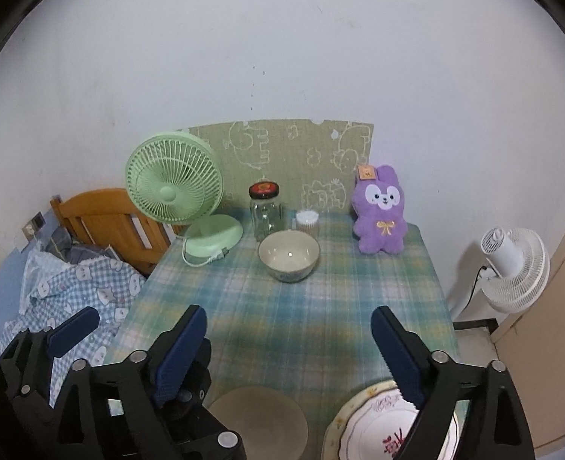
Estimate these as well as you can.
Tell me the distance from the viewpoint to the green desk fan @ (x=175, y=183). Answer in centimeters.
39.4
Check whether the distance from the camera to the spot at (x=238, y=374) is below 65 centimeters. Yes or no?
Yes
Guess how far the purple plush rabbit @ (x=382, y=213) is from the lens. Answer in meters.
0.504
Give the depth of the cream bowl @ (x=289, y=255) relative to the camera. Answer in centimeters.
50.6
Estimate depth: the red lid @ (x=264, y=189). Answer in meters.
0.531
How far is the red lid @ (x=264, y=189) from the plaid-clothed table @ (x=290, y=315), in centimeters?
28.4
